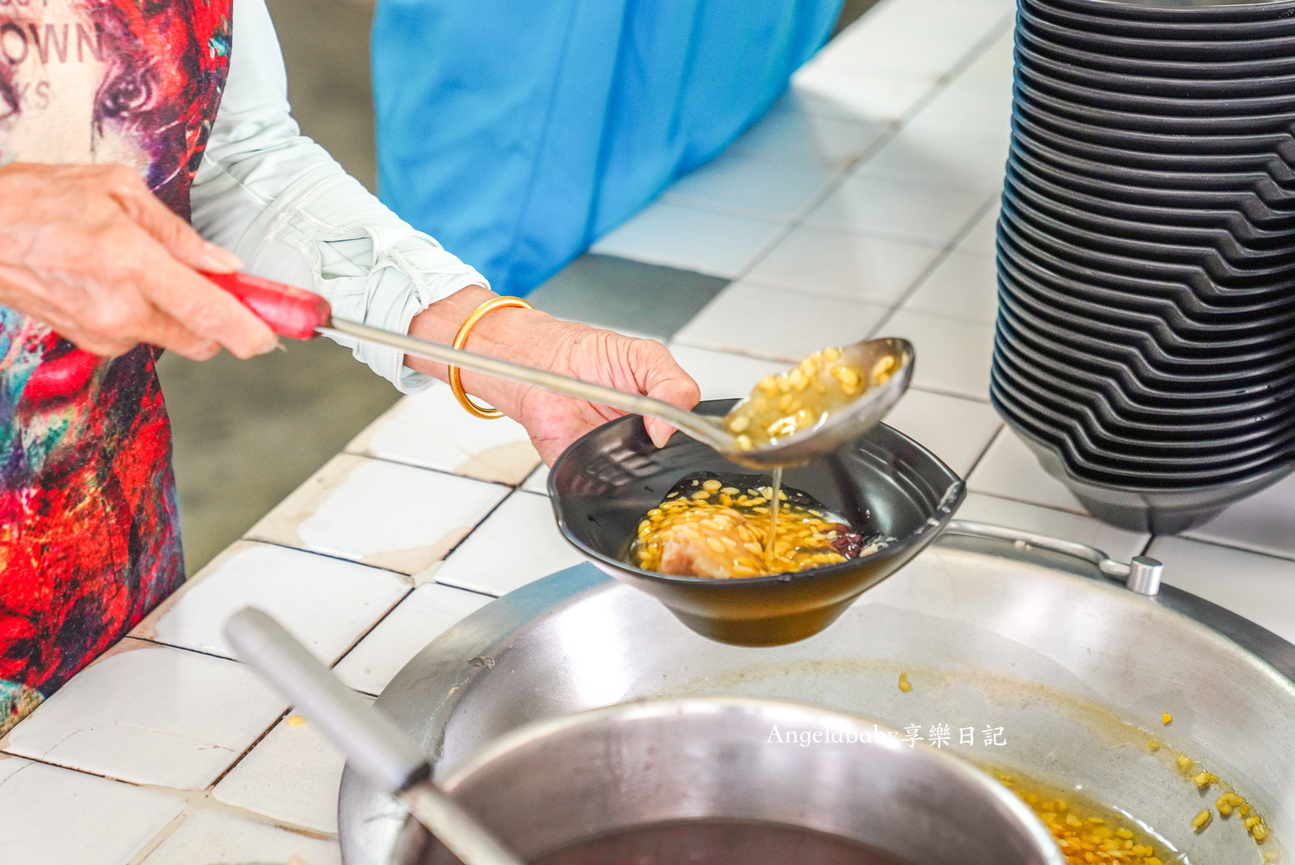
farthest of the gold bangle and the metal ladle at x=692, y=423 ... The gold bangle.
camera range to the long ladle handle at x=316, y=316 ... 70.0 centimetres.
